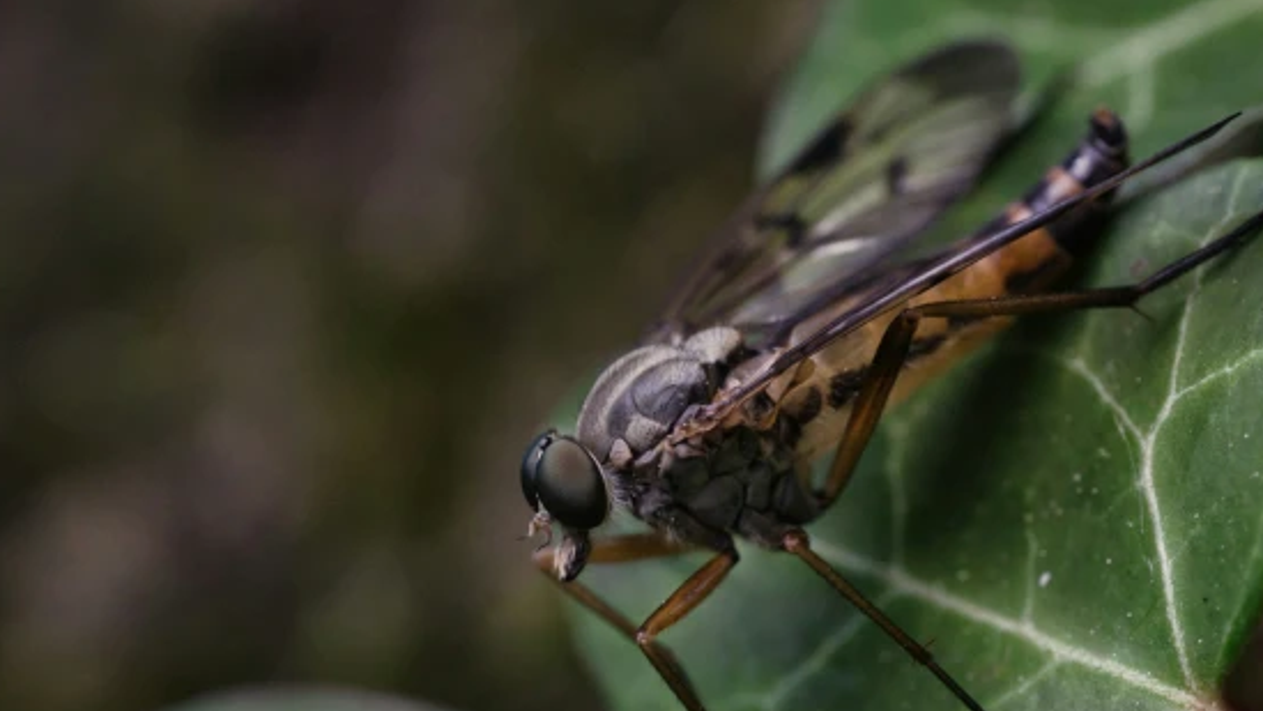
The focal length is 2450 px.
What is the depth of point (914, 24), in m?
0.045
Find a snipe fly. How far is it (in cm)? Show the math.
Pixel: (824, 350)
Opposite edges: (596, 613), (1093, 116)
Size in pixels = sqrt((1093 - 596)^2 + (613 - 116)^2) = 703 px
Physical size: about 1.1 cm
Distance from the camera = focal length * physical size / size in pixels = 2450 * 1.1 / 703 = 3.8 cm
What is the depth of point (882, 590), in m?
0.038
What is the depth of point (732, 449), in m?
0.039
